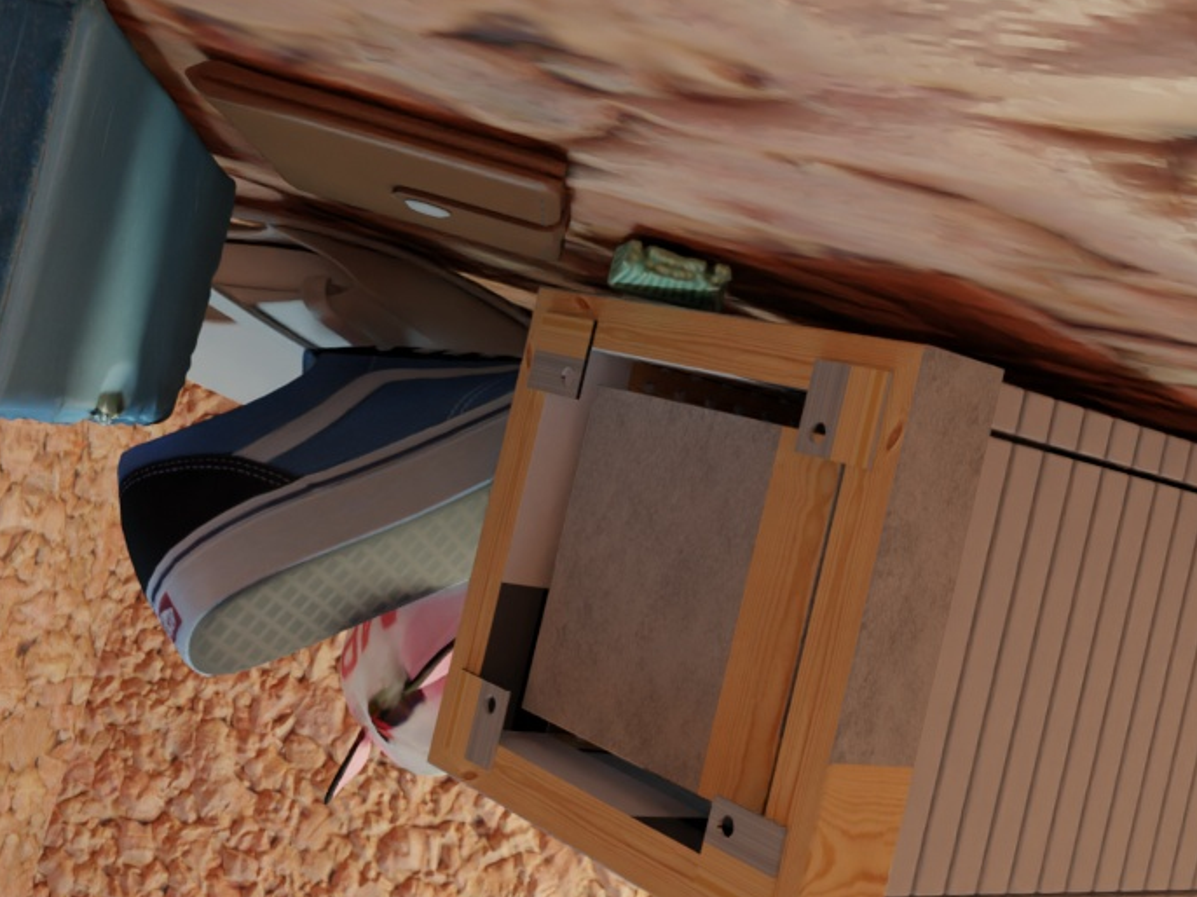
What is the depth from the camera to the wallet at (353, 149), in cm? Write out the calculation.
Edges: (190, 81), (570, 193)
Real size across the line of sight ≈ 10.0 cm
Size in pixels = √((570 − 190)² + (193 − 81)²) = 396 px
Focal length ≈ 1600 px
Depth = focal length × real size / size in pixels = 1600 × 10.0 / 396 = 40.4 cm
